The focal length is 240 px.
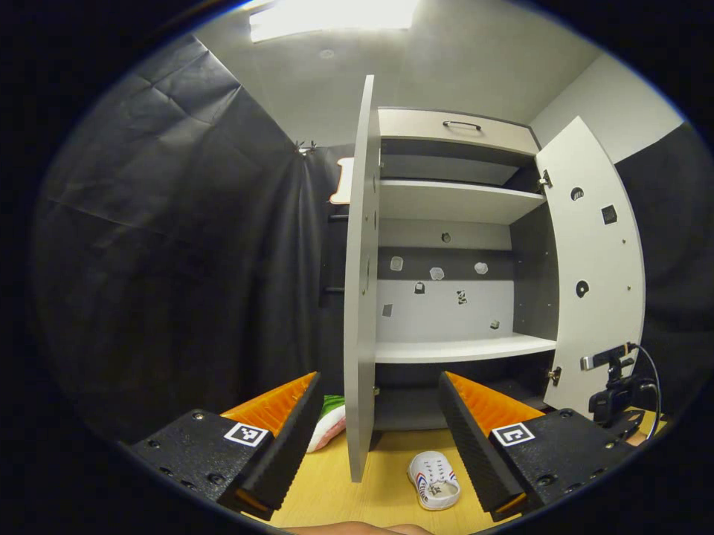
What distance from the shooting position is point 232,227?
0.665 metres

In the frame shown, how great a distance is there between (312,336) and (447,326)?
548 millimetres

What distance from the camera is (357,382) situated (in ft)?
0.680

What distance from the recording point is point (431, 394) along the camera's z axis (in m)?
0.603

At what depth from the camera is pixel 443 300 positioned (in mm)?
705

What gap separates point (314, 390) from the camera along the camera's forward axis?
0.126 m

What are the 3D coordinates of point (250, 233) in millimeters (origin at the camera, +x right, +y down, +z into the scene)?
(-374, -133, 763)

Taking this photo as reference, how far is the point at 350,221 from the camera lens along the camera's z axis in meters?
0.240

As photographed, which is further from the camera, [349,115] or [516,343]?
[349,115]

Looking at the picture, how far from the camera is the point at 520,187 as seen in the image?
1.920ft

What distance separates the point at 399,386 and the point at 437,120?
36.45 inches

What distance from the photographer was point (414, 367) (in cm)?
68.0

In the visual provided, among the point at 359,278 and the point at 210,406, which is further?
the point at 210,406

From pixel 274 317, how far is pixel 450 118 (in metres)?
0.970

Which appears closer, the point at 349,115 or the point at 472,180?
the point at 472,180

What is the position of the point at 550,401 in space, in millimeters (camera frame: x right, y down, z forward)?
(472, 386, 347)

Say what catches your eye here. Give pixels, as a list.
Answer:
- stand [616, 386]

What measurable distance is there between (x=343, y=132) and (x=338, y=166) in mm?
388
